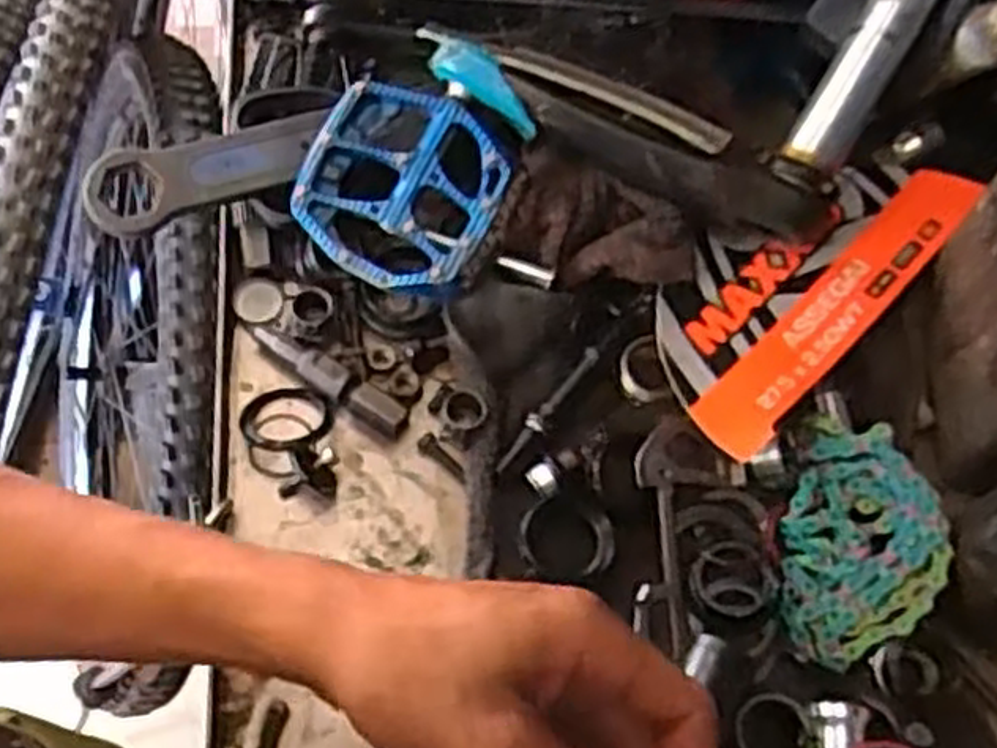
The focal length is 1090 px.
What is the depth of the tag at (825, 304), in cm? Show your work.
Endpoints: (957, 174), (715, 448)
Physical size ≈ 18.8 cm
Size in pixels = √((957 − 715)² + (448 − 174)²) = 366 px
Distance from the camera = focal length × physical size ÷ size in pixels = 1090 × 18.8 ÷ 366 = 56.0 cm
